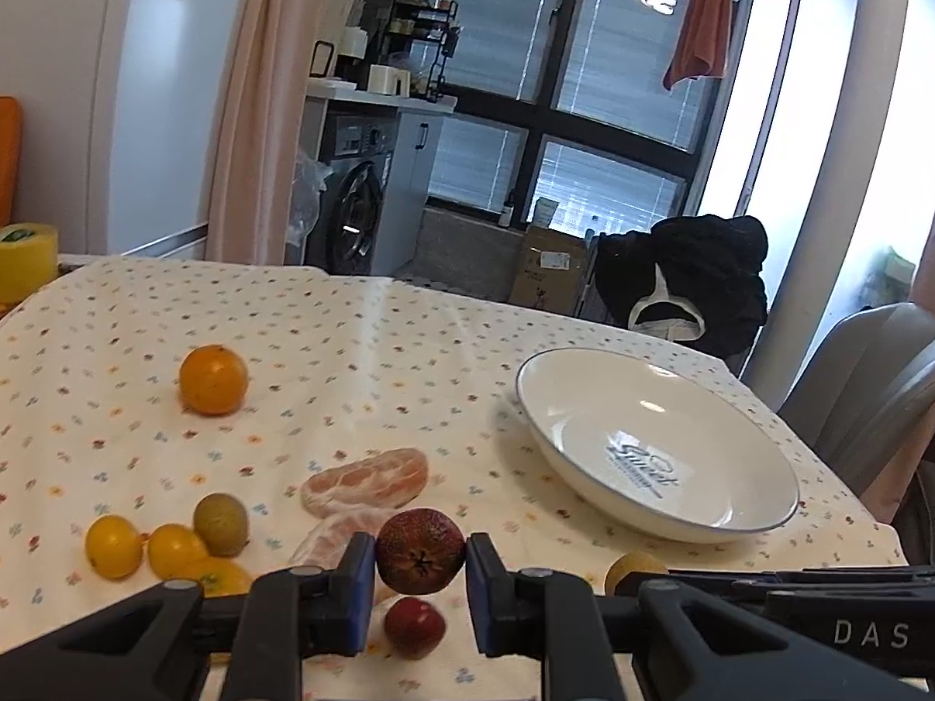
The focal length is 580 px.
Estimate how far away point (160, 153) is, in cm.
90.9
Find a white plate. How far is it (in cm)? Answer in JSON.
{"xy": [655, 449], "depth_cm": 38.7}
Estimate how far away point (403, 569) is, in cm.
13.8
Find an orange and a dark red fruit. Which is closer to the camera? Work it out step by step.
Orange: pixel (212, 372), depth ≈ 31.0 cm
Dark red fruit: pixel (419, 544), depth ≈ 14.0 cm
Depths: 14.0 < 31.0
Answer: dark red fruit
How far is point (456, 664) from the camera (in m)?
0.214
